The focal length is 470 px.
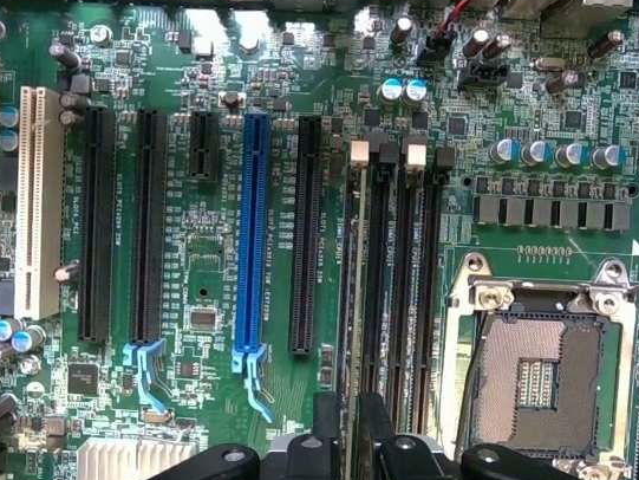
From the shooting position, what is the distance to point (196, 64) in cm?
18.1

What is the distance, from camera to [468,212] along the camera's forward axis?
185 millimetres

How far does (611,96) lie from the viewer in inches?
7.24

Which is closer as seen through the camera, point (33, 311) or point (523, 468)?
point (523, 468)

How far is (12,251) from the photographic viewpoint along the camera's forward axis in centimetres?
18.2

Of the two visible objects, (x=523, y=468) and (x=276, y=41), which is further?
(x=276, y=41)

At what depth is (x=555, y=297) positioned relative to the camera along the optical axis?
18.7cm

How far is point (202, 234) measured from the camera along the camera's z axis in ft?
0.604

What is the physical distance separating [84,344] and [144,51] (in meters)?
0.120

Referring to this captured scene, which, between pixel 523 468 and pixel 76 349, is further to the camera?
pixel 76 349

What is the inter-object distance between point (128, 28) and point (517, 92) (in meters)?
0.156

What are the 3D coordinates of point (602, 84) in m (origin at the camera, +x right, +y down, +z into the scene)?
(0.113, -0.062, 0.184)

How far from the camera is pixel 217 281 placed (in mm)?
185

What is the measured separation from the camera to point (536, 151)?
17.6 cm

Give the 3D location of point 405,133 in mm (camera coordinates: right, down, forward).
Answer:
(34, -42, 184)

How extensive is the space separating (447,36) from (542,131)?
2.22 inches

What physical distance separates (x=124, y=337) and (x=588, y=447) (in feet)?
0.632

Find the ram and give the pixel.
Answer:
(357, 299)
